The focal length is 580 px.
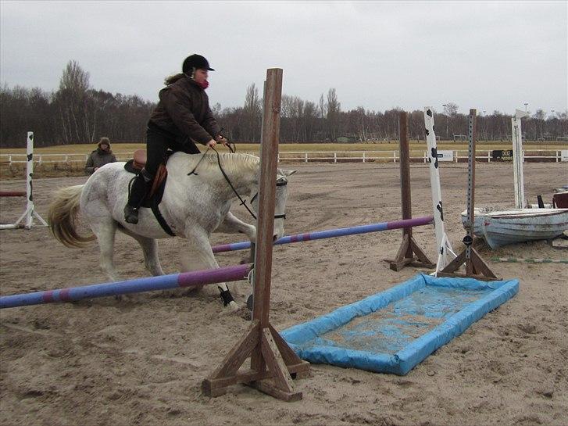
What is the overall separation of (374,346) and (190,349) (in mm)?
1482

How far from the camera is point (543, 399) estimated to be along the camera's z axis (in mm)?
3692

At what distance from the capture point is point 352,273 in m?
7.73

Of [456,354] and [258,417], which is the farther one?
[456,354]

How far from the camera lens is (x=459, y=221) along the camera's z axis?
463 inches

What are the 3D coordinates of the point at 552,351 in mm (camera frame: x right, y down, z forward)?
(2104, 1083, 4577)

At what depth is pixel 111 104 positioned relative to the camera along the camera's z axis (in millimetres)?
74265

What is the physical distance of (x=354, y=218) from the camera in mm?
13577

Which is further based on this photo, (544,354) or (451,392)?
(544,354)

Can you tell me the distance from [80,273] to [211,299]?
2685 millimetres

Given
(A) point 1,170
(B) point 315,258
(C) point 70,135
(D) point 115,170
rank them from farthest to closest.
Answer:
(C) point 70,135 > (A) point 1,170 > (B) point 315,258 > (D) point 115,170

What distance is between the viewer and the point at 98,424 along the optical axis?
338 centimetres

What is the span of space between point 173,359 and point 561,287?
186 inches

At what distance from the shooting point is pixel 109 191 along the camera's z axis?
6751mm

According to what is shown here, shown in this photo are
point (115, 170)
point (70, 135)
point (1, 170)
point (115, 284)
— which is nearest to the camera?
point (115, 284)

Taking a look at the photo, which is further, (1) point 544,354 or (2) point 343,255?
(2) point 343,255

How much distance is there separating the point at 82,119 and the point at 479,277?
2774 inches

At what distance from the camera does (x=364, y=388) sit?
386cm

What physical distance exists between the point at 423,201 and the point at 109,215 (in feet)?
36.5

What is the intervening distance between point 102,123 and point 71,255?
6662cm

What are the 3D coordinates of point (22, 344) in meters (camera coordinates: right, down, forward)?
(-2.25, 1.13, 5.02)

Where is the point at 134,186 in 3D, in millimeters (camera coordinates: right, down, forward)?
(-1566, -279, 6138)

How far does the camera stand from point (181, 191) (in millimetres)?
6005
